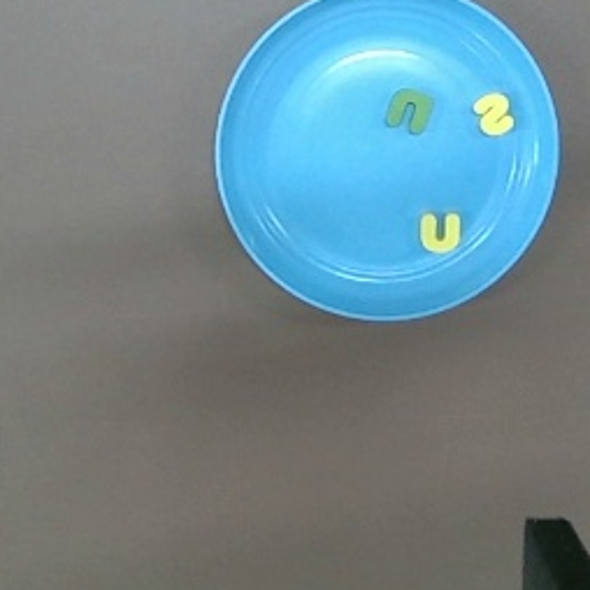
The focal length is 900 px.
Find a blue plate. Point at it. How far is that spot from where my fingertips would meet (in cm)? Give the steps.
Where the fingertips would meet: pixel (262, 538), depth ≈ 16.4 cm
Blue plate: pixel (386, 124), depth ≈ 53.4 cm
Forward = object depth - fingertip depth = 53.4 - 16.4 = 37.0 cm
Right of the fingertips ≈ 5.1 cm
Down from the fingertips ≈ -10.6 cm
Total distance = √(forward² + right² + down²) = √(37.0² + 5.1² + (-10.6)²) = 38.8 cm
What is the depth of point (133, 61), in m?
0.53
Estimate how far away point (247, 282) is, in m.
0.56
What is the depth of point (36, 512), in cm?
58.2
